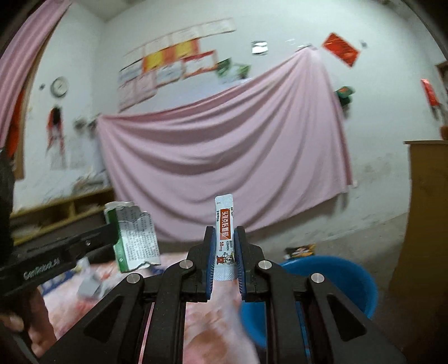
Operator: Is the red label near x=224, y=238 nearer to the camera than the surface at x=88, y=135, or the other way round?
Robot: the red label near x=224, y=238
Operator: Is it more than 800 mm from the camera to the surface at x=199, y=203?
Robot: yes
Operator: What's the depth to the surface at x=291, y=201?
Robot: 1034 mm
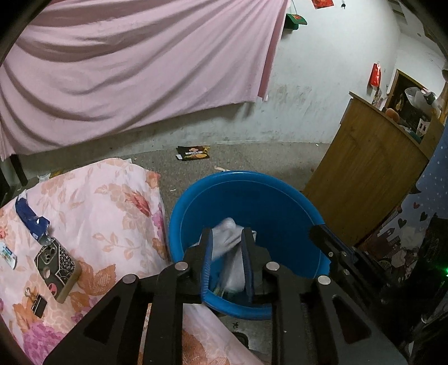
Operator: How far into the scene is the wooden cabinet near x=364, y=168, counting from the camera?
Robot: 495 mm
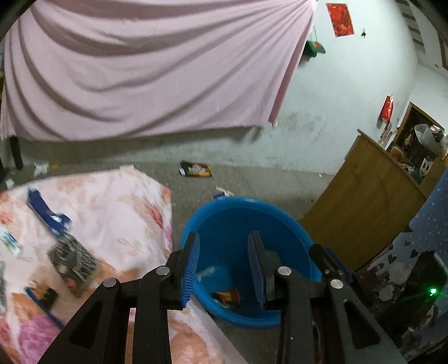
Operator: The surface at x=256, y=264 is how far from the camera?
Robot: 88 mm
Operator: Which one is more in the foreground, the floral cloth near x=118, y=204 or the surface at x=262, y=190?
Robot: the floral cloth near x=118, y=204
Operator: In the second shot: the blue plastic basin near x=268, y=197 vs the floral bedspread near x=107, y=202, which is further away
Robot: the blue plastic basin
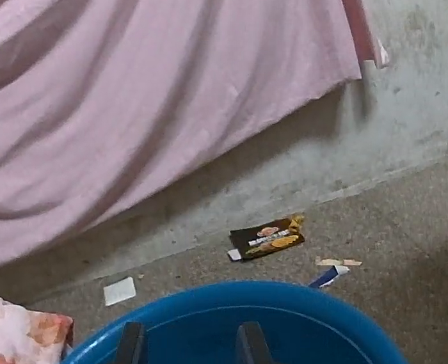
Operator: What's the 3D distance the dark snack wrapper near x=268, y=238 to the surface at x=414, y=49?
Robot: 758 mm
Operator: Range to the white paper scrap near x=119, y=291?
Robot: 1097 mm
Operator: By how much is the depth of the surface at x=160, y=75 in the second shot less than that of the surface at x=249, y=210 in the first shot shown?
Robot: 390 mm
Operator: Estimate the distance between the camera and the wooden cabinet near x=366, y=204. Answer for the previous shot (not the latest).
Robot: 534 mm
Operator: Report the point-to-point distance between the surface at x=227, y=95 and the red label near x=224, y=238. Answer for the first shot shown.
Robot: 1118 mm
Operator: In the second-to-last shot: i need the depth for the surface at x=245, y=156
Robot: 1372 mm
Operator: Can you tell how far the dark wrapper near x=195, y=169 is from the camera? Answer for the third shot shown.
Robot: 1187 mm
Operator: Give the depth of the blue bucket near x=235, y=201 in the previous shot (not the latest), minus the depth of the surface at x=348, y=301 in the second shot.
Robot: 320 mm
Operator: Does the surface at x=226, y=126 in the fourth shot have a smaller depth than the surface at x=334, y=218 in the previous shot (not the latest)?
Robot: no
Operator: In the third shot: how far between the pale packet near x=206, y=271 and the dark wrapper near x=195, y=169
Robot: 819 mm
